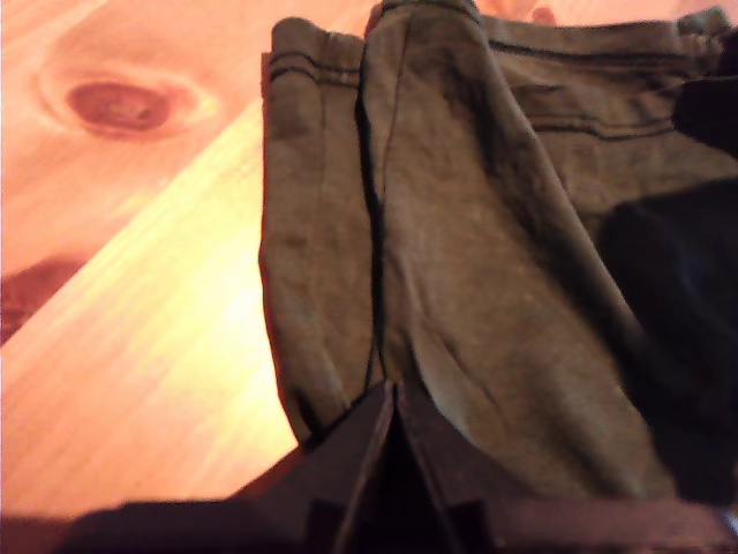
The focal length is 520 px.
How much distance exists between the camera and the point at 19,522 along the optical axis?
10.6 cm

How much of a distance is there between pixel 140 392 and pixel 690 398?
0.494ft

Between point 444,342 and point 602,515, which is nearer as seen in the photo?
point 602,515

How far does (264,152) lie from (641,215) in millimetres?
121

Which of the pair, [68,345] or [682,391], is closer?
[68,345]

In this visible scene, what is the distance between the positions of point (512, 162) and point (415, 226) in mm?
36

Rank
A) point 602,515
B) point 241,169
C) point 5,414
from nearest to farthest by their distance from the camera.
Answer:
point 602,515, point 5,414, point 241,169

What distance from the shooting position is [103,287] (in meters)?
0.123

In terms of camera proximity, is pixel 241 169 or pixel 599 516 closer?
pixel 599 516

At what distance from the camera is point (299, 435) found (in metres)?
0.124

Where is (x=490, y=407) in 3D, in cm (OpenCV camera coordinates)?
(2.8, 3.1, 13.5)

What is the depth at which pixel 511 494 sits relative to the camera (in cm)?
7.8

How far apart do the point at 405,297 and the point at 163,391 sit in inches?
2.44

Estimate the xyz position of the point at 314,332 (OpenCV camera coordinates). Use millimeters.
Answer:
(-17, 11, 127)

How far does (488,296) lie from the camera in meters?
0.145

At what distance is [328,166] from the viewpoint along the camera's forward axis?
0.143m

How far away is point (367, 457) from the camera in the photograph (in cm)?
9.2

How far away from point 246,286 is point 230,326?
0.011 metres

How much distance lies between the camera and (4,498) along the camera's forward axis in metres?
0.107

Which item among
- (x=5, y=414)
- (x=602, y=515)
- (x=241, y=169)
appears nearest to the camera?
(x=602, y=515)

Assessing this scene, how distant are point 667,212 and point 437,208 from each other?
0.083 meters

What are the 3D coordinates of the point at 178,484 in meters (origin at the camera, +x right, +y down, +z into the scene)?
(-0.045, 0.044, 0.117)

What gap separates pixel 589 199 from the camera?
0.555 feet
